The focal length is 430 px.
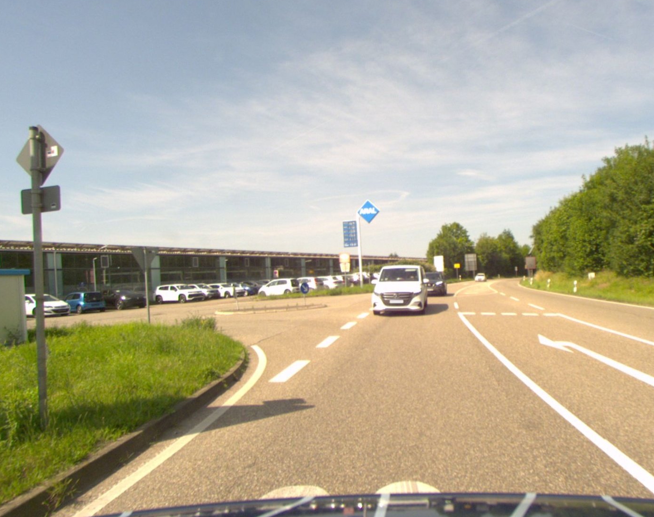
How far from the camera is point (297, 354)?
370 inches

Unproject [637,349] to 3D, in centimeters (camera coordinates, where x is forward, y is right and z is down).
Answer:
(809, 651, 191)

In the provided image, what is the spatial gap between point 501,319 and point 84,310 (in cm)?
2809

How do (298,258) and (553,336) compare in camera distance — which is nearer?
(553,336)

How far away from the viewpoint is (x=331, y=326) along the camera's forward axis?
45.8 ft

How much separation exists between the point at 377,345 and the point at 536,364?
3.81 m

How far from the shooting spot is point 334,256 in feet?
225

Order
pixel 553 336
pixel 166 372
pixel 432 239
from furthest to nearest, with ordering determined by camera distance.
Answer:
pixel 432 239
pixel 553 336
pixel 166 372

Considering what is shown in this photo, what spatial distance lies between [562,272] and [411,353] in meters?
44.2

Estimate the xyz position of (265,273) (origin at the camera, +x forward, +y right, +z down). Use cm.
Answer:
(5560, -720, 193)

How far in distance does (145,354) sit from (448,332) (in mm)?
7212

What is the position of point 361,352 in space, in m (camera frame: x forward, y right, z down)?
(9.20, 0.81, 2.03)

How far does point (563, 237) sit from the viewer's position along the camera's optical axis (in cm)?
4135

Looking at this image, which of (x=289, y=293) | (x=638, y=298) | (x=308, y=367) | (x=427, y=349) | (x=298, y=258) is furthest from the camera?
(x=298, y=258)

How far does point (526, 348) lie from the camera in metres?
8.57

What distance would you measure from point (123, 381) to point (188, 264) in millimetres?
47439

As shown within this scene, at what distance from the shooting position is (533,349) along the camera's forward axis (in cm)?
843

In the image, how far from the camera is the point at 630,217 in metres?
26.6

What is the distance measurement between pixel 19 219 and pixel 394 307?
38.9 feet

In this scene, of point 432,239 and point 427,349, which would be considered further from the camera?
point 432,239

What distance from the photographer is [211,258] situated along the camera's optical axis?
4994 centimetres

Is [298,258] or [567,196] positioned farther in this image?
[298,258]

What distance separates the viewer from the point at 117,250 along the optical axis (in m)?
40.9
